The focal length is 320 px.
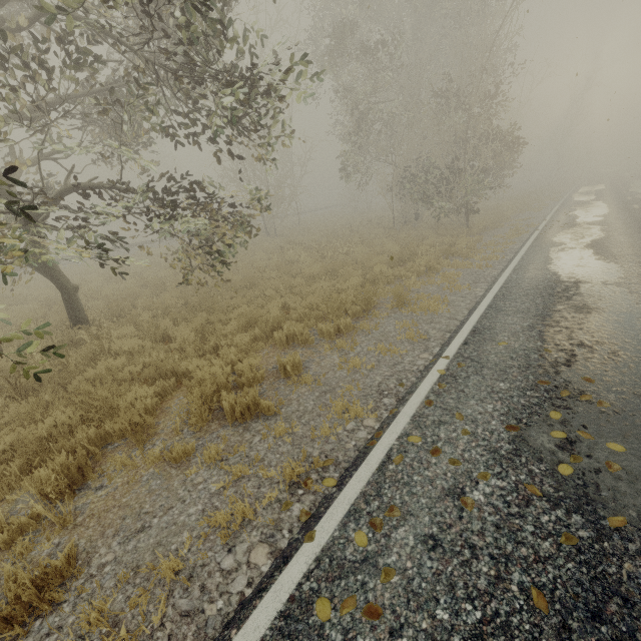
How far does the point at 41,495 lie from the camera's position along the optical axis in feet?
11.8

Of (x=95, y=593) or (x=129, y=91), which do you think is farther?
(x=129, y=91)

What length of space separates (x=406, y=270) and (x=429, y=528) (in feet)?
30.0

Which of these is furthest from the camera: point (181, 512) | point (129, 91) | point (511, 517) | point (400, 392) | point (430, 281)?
point (430, 281)

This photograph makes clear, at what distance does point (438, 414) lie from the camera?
403 centimetres

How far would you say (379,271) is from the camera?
1000 centimetres

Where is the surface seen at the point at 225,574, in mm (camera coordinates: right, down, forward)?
(-806, 2163, 2730)

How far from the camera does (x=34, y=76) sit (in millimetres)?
5023

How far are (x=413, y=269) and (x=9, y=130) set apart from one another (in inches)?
384

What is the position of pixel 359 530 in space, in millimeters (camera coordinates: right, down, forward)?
(334, 1816, 2773)

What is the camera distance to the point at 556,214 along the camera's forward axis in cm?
1822

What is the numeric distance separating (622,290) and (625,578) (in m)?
6.69

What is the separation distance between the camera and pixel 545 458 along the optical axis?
3176 mm

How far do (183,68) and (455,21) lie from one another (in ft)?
54.3

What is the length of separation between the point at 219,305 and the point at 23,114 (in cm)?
614

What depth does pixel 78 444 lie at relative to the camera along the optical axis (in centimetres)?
427

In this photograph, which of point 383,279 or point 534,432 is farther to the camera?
point 383,279

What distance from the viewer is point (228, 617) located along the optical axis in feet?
7.98

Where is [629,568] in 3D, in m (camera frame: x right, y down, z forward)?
(2.15, 1.73, 2.23)

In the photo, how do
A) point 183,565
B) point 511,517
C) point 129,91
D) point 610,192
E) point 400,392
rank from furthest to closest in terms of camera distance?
point 610,192 > point 129,91 > point 400,392 > point 183,565 > point 511,517

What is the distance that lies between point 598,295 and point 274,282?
344 inches

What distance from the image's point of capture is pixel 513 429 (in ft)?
11.7

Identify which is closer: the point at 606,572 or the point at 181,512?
the point at 606,572
